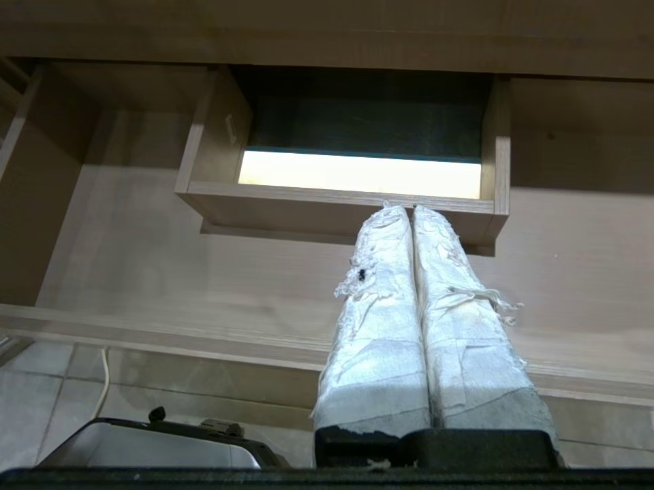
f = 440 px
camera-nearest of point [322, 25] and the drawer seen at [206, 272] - point [322, 25]
